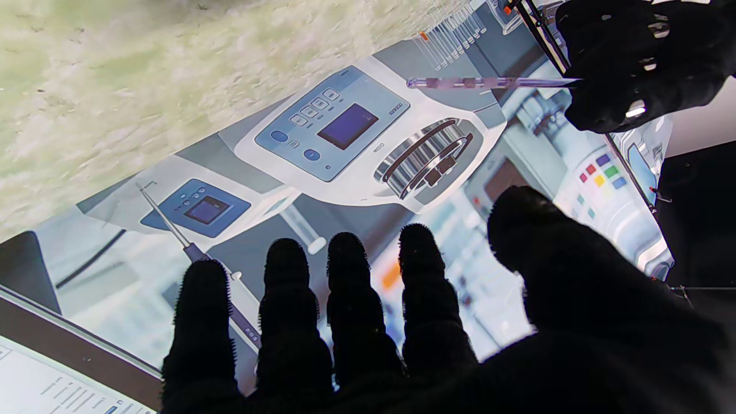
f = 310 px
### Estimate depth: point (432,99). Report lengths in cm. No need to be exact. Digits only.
82

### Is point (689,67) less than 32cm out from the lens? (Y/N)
Y.

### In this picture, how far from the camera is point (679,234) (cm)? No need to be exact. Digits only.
249

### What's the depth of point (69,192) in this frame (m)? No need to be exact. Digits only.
0.36

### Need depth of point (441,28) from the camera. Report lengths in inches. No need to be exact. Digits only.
37

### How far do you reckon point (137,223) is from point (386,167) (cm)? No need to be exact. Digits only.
47

